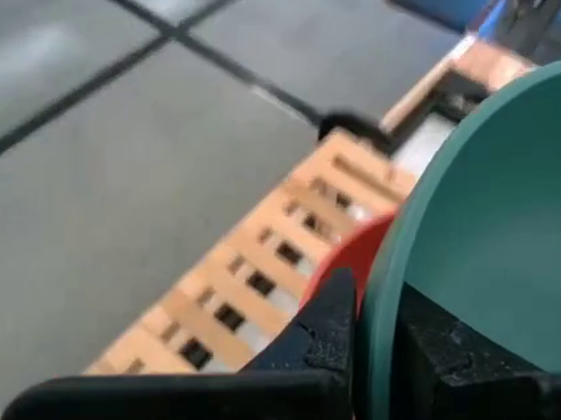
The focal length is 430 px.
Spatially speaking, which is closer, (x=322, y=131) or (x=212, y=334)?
(x=212, y=334)

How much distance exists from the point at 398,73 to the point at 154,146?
103.9cm

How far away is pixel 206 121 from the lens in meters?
1.629

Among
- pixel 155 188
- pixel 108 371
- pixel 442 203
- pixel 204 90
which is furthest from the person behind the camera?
pixel 204 90

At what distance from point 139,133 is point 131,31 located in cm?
60.6

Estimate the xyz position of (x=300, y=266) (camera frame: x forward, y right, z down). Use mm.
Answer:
(281, 14, 37)

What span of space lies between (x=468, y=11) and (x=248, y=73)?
1213 mm

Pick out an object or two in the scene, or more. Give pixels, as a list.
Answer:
- red bowl (353,255)

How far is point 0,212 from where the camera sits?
4.655 ft

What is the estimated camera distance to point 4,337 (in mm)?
1210

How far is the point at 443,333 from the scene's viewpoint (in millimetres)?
68

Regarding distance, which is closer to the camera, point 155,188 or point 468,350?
point 468,350

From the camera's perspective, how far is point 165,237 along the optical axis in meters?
1.362

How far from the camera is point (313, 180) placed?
0.305m

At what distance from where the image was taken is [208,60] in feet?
5.969

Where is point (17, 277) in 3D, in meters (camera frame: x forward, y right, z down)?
(1.300, -0.747, 0.194)

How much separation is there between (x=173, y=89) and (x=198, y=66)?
0.527 ft

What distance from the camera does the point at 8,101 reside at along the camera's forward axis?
1679 millimetres
